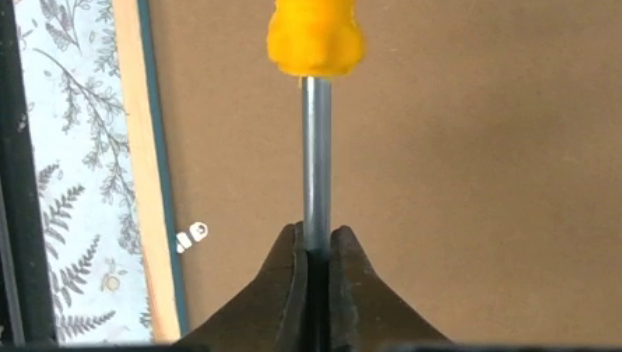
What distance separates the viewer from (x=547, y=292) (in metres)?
0.29

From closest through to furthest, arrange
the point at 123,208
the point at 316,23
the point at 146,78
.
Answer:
the point at 316,23
the point at 146,78
the point at 123,208

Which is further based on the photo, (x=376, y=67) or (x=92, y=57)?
(x=92, y=57)

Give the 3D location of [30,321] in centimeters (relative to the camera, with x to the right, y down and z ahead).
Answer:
(-16.2, 8.4, 35.1)

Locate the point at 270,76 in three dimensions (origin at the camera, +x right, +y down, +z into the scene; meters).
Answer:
(-0.021, -0.051, 0.311)

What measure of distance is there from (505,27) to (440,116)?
0.05 meters

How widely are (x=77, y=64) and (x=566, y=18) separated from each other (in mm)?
260

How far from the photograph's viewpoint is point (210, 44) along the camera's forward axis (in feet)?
1.04

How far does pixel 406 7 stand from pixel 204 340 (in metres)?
0.25

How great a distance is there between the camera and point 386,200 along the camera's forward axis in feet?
0.99

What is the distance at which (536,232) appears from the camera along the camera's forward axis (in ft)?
0.95

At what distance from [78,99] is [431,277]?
0.707ft

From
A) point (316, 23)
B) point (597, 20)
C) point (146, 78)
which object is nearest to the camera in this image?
point (316, 23)

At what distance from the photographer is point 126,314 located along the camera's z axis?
1.110ft

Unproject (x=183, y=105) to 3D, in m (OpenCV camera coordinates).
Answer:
(-0.067, -0.037, 0.320)

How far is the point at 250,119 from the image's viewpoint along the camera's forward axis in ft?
1.03

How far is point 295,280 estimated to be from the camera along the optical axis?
0.11 metres

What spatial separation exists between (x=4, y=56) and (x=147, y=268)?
0.496 ft

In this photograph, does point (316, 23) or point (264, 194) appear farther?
point (264, 194)

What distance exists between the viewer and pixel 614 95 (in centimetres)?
28.3

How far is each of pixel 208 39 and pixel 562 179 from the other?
0.19 m

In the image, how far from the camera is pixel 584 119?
0.28 meters
